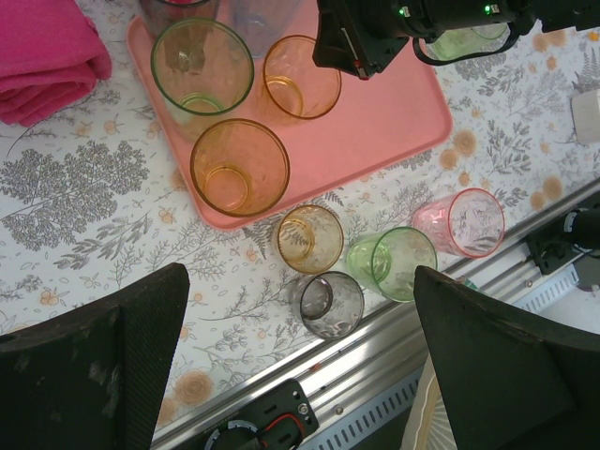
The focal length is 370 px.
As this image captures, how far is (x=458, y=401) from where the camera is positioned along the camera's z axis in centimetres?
10.7

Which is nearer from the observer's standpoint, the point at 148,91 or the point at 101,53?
the point at 101,53

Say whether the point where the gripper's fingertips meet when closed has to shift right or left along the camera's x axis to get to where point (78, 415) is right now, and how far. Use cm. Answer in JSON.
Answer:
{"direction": "left", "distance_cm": 4.7}

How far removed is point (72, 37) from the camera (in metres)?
0.35

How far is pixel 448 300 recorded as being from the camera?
0.11 meters

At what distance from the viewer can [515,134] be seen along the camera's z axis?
1.887 feet

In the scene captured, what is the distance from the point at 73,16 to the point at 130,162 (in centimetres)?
14.9

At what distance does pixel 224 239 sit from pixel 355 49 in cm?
25.1

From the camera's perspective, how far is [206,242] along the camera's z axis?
432mm

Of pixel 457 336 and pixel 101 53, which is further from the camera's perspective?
pixel 101 53

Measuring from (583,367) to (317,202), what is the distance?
41.8 centimetres

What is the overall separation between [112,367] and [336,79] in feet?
1.18

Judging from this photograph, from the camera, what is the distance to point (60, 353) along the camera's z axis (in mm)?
70

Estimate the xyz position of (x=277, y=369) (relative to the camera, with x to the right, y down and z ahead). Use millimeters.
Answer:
(-24, 176, 447)

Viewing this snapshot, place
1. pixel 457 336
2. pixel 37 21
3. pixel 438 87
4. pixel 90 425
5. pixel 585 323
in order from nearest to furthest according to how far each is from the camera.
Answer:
pixel 90 425
pixel 457 336
pixel 37 21
pixel 438 87
pixel 585 323

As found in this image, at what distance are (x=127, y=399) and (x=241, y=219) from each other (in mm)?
346

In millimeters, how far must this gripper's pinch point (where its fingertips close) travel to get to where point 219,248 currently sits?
301

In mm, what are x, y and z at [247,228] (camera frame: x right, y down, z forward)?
(-60, 3, 445)

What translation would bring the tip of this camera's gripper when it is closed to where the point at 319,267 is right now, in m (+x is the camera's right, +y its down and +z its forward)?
(0.023, 0.027, 0.249)

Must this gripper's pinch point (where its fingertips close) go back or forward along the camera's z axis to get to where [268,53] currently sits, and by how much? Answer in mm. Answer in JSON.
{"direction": "forward", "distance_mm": 217}

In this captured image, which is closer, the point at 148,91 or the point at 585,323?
the point at 148,91

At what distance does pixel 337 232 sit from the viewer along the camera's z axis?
0.40m

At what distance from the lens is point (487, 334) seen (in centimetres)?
9.0

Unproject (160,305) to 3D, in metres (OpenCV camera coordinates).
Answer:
(-0.044, 0.026, 0.119)

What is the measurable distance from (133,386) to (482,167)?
1.879ft

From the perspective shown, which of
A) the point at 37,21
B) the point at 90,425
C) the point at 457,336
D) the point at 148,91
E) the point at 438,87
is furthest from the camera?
the point at 438,87

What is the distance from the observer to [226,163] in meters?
0.42
